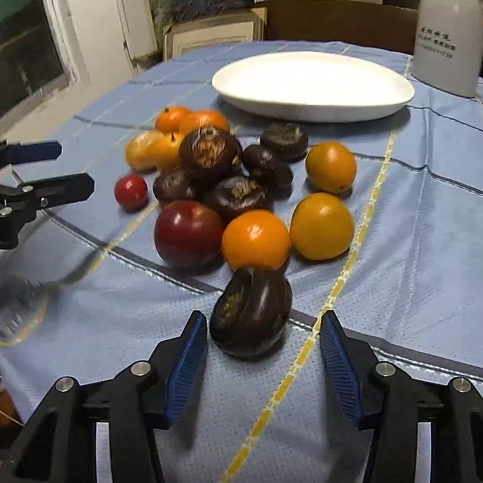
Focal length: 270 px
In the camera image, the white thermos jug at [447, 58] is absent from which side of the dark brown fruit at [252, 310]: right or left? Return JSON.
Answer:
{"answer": "left"}
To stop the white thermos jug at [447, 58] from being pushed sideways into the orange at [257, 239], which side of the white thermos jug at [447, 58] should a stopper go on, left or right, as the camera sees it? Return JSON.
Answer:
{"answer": "left"}
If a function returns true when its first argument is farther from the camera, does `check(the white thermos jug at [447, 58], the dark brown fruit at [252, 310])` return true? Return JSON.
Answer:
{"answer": "yes"}
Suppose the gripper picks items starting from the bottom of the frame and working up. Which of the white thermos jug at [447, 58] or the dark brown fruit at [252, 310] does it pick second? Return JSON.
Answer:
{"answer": "the white thermos jug"}
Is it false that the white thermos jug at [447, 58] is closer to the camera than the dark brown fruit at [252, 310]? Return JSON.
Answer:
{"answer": "yes"}
